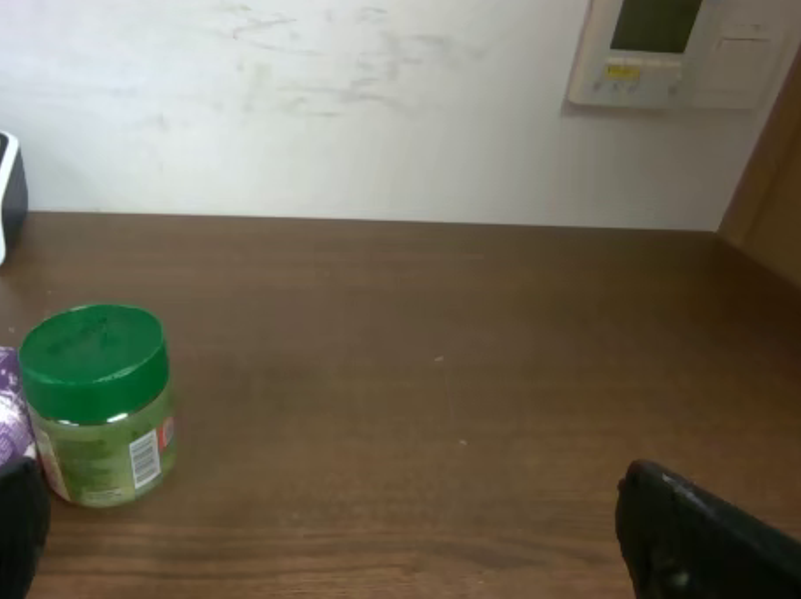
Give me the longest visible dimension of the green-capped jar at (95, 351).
around 99 mm
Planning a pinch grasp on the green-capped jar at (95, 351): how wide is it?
around 63 mm
